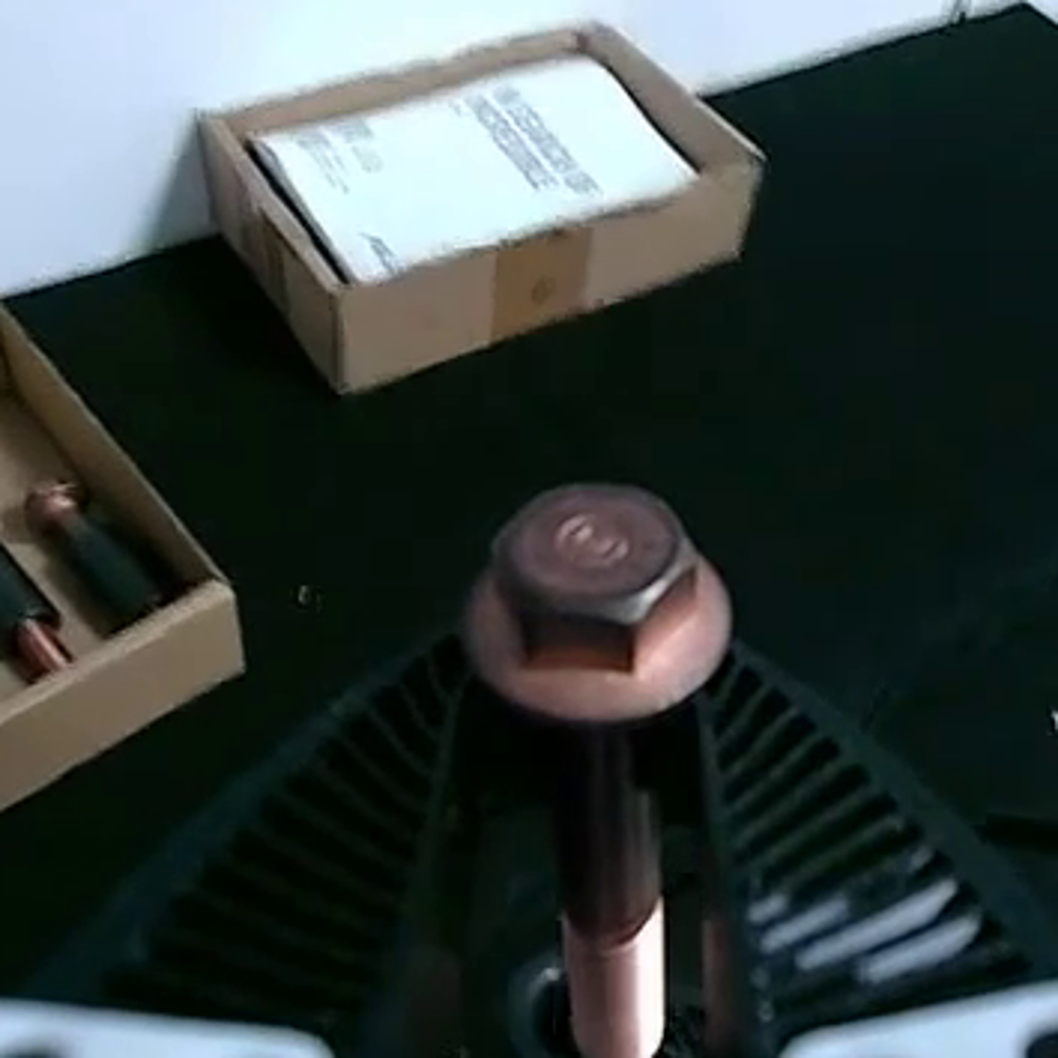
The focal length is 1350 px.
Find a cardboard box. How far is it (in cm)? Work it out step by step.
Position in the image: (384, 330)
Edges: (245, 262), (743, 137)
Size in pixels = √((743 − 245)² + (262 − 137)²) = 513 px
True size ≈ 18.7 cm
Depth = focal length × true size / size in pixels = 1350 × 18.7 / 513 = 49.2 cm
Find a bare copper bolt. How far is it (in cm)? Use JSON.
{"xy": [596, 629], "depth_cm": 10.7}
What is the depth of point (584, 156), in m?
0.498
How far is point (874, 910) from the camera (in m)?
0.090
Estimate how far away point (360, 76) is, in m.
0.502
